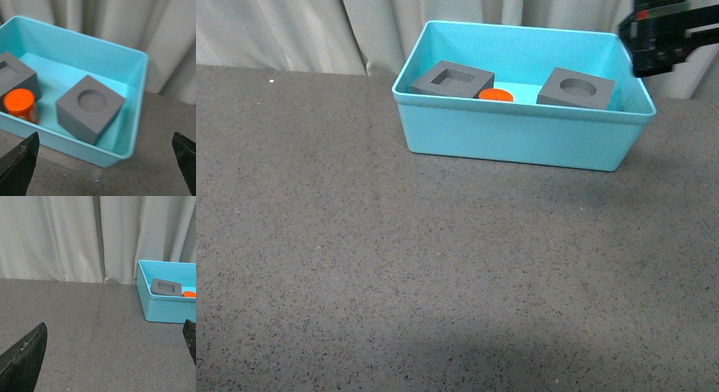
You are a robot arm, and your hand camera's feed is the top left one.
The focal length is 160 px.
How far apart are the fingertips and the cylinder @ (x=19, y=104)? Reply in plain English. The cylinder @ (x=19, y=104) is located 198 mm from the end effector's fingertips.
